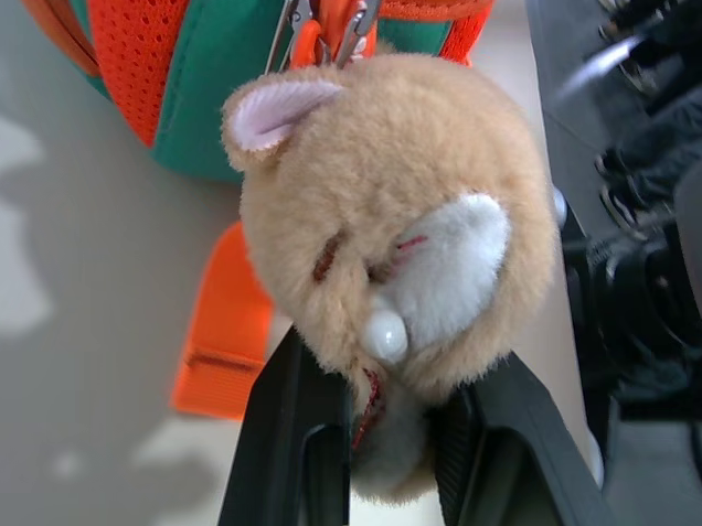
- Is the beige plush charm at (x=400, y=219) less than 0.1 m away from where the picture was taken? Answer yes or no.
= Yes
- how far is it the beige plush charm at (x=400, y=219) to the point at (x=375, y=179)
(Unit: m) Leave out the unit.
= 0.007
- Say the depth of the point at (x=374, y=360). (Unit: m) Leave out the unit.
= 0.064
